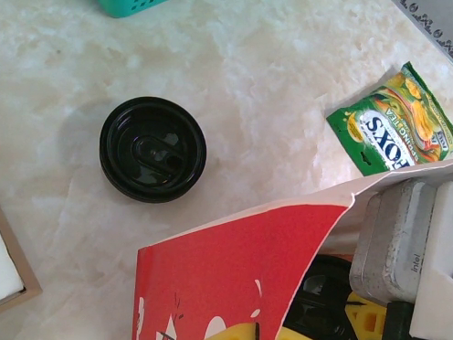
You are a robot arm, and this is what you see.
1. What's the actual width across the black lid @ [152, 150]?
89 mm.
2. what is distance of the black lid @ [152, 150] to the camera
323 mm.
3. How far from the camera would you say the green snack packet @ [396, 128] is?
425 mm.
4. What's the as-the-crow-flies distance from the green snack packet @ [396, 128] to the black lid @ [152, 150]?
282 mm.
